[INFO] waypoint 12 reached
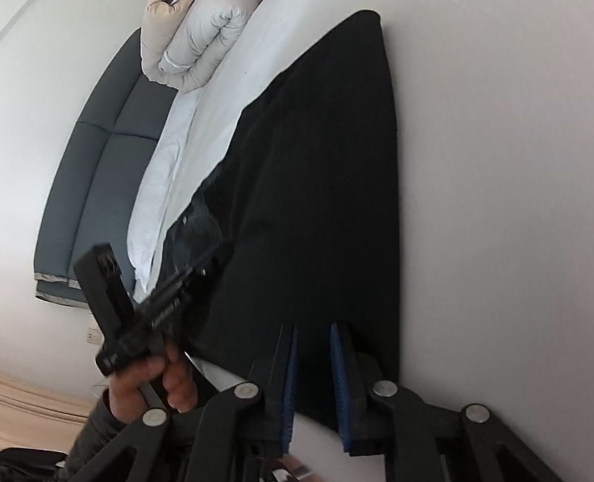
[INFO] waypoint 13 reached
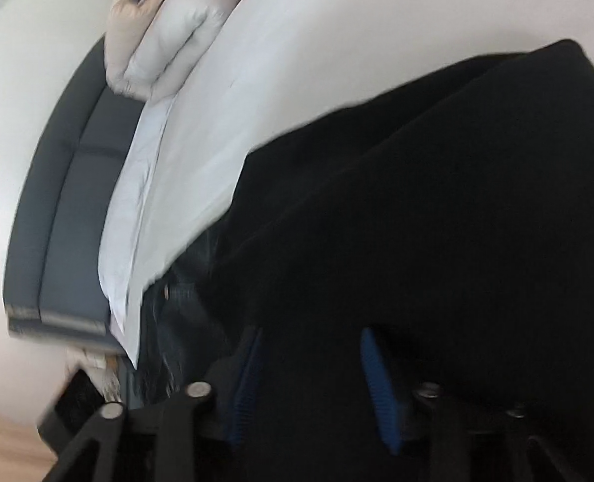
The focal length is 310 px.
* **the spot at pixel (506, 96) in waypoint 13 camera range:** 0.084m
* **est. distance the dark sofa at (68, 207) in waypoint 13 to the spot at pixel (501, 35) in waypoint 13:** 1.762m
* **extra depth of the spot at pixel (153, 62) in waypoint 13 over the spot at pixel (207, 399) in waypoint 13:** 0.847m
